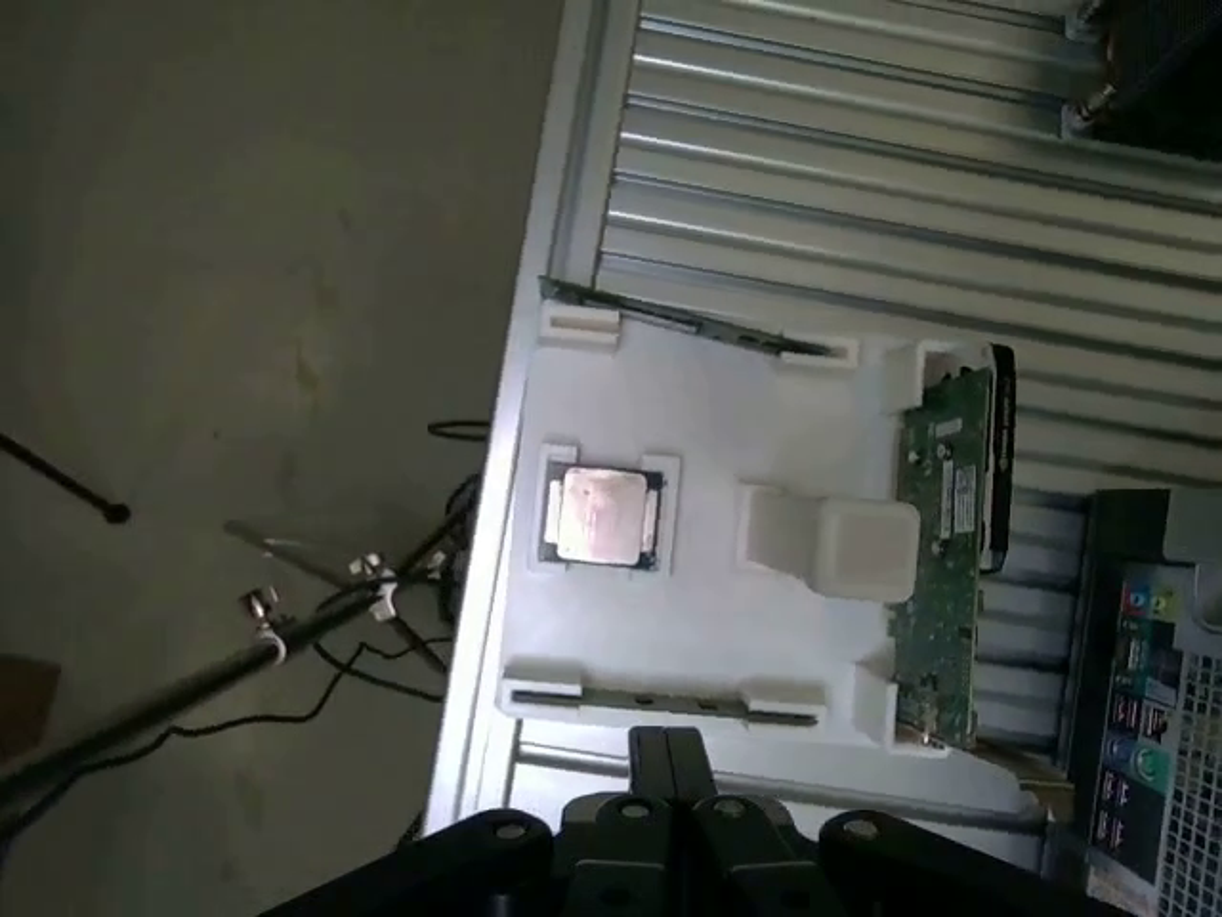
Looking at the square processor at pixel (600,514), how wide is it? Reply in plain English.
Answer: Somewhere near 2 inches.
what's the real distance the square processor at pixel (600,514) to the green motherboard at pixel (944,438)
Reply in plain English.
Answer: Looks like 6 inches.
